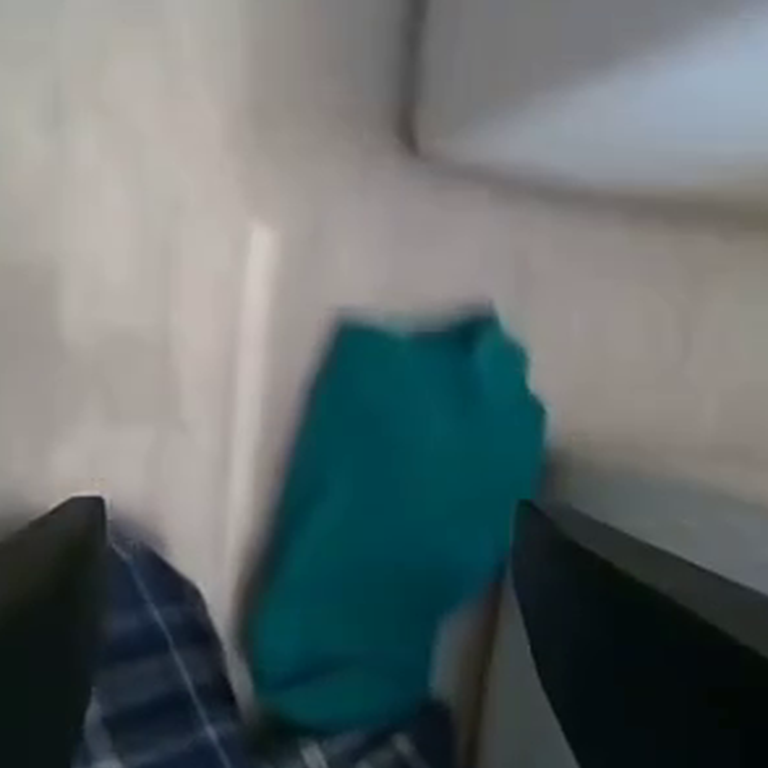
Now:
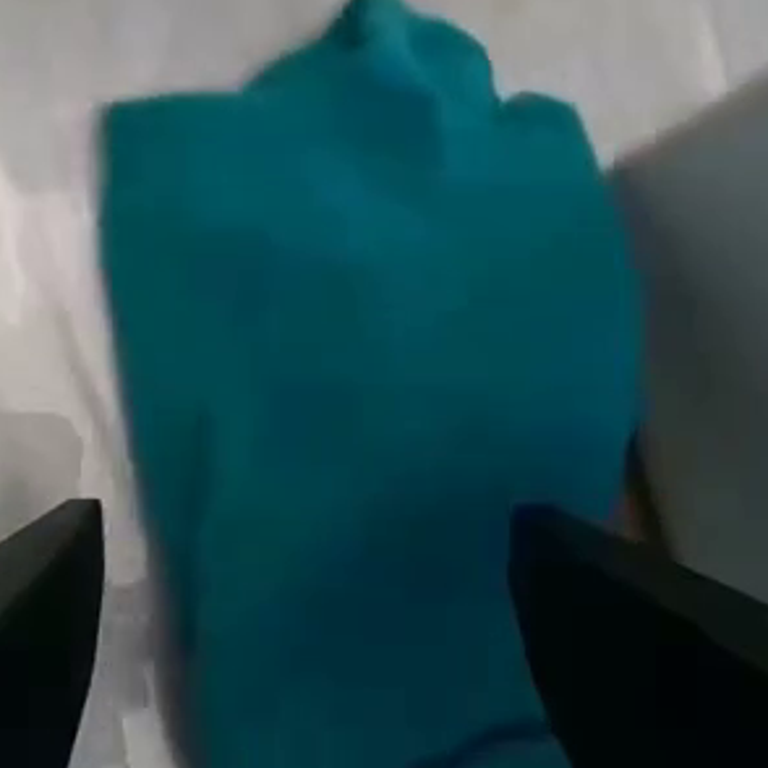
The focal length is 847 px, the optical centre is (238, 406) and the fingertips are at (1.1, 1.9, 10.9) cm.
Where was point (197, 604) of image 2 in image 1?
[282, 559]
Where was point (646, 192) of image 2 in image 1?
[564, 468]
